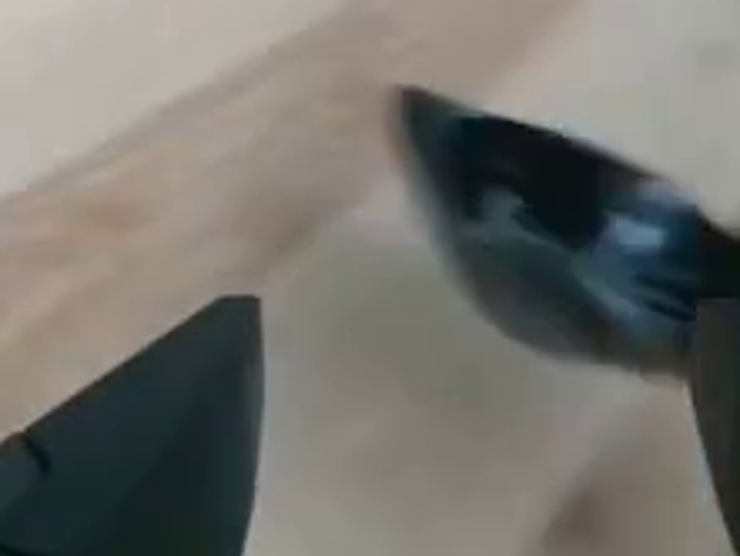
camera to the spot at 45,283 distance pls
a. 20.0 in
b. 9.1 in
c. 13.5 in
b
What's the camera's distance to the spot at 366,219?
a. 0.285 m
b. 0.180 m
a
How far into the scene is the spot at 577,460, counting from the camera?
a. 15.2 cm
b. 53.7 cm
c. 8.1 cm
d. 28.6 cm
d
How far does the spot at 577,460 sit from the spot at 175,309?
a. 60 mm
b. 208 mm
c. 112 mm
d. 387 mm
c
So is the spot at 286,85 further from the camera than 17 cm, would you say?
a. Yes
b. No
a
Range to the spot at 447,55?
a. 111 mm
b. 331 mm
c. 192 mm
b
